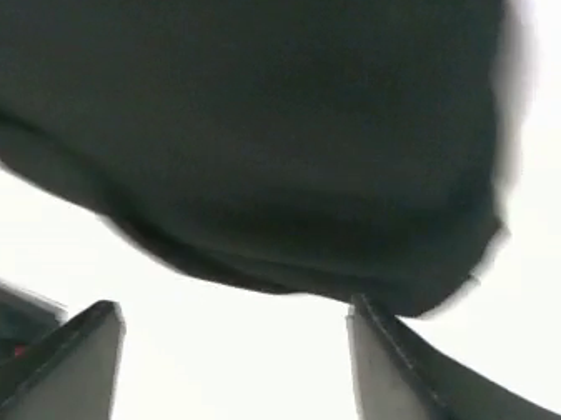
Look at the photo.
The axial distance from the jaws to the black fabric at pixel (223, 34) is 10.8 cm.
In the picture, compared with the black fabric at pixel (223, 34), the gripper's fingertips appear lower.
